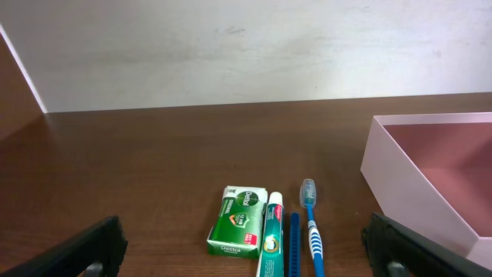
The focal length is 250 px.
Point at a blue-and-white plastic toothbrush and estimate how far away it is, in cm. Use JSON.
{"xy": [308, 188], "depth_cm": 32.5}
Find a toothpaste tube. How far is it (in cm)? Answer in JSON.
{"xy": [270, 264], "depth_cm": 24.8}
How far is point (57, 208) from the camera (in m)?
0.354
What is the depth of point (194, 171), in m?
0.408
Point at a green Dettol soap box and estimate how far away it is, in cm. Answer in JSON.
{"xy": [236, 231], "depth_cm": 26.7}
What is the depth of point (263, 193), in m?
0.317
